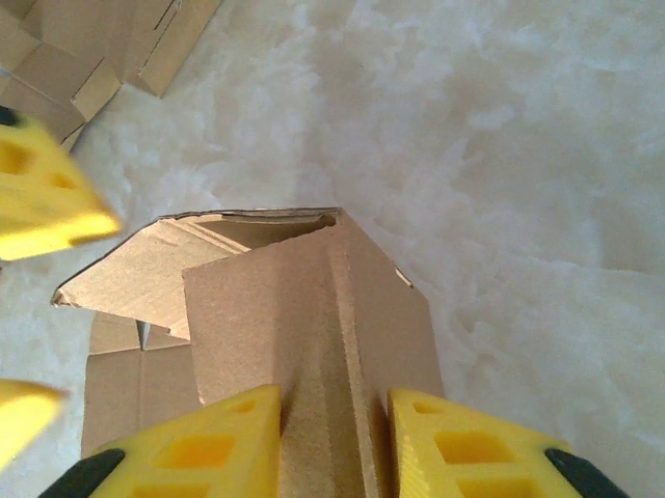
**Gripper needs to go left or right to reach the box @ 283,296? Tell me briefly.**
Left.

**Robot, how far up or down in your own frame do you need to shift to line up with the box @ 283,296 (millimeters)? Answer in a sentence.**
Offset is 20 mm up.

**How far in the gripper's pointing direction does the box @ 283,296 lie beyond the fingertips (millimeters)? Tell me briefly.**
Estimated 15 mm.

